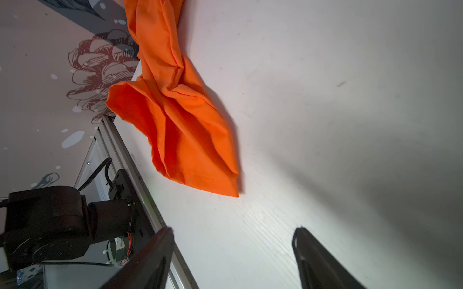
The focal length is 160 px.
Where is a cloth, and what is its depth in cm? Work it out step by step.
Pixel: (164, 102)
Edges: (123, 119), (205, 89)
Size in the image = sqrt((205 - 123)^2 + (119 - 89)^2) = 87 px
Physical size: about 13.5 cm
Depth = focal length * physical size / size in the image = 160 * 13.5 / 87 = 24.8 cm
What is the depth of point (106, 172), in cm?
35.0
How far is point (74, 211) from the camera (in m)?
0.221
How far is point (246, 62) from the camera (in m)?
0.222
